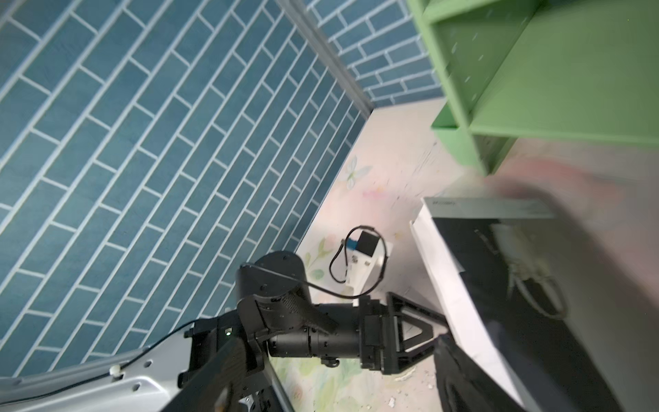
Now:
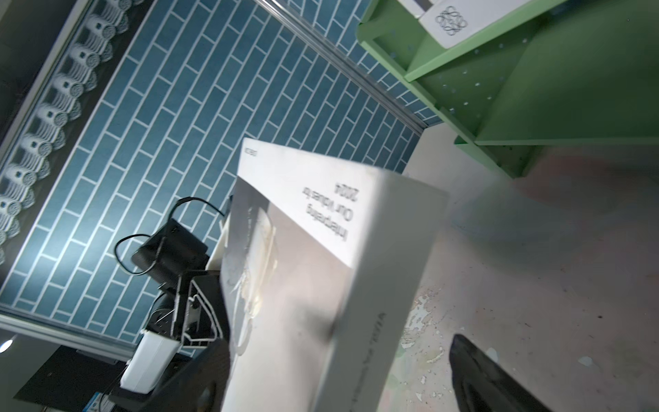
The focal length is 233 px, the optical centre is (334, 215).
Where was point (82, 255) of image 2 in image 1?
out of view
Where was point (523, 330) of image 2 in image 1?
hidden
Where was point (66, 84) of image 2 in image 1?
out of view
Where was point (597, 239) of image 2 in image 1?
[580, 247]
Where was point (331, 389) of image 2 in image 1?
moved
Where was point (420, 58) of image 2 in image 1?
out of view
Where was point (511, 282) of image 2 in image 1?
hidden
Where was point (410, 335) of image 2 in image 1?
hidden
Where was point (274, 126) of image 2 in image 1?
[183, 64]
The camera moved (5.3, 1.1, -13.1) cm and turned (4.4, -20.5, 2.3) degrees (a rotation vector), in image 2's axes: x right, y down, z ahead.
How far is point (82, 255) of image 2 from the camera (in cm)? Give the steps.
Same point in image 1: out of view, so can't triangulate
Depth by eye ≈ 62.0 cm
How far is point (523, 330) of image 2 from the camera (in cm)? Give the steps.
Same point in image 1: hidden, so can't triangulate
Depth by eye ≈ 30.8 cm
